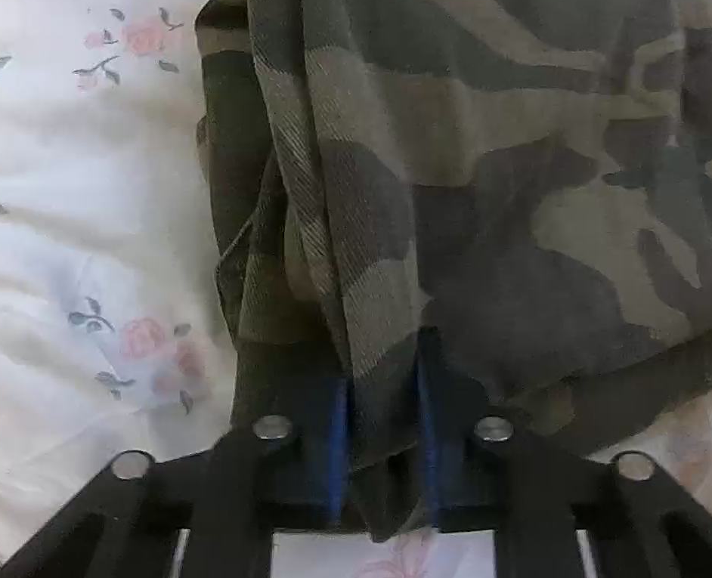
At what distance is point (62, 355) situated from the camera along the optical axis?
0.470 ft

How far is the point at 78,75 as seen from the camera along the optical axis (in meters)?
0.15

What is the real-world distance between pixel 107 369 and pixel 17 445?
51 mm

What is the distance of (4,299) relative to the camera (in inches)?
5.40

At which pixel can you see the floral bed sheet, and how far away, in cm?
[59,190], 14.5 cm

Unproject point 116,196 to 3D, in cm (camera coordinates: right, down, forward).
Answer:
(-8.8, -3.1, 15.1)

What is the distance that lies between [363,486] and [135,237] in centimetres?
11.2

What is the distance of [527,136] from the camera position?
12.0 centimetres

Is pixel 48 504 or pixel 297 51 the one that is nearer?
pixel 297 51

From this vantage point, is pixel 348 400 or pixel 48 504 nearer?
pixel 348 400

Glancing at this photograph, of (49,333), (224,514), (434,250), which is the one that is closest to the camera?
(224,514)

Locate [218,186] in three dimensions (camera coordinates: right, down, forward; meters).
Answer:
(-0.043, -0.031, 0.137)

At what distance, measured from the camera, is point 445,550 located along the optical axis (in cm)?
16.3

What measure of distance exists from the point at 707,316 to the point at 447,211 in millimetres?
125

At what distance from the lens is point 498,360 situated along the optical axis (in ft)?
0.41

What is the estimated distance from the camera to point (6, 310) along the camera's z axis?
137mm

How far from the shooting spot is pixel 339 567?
6.18 inches

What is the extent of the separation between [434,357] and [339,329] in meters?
0.02
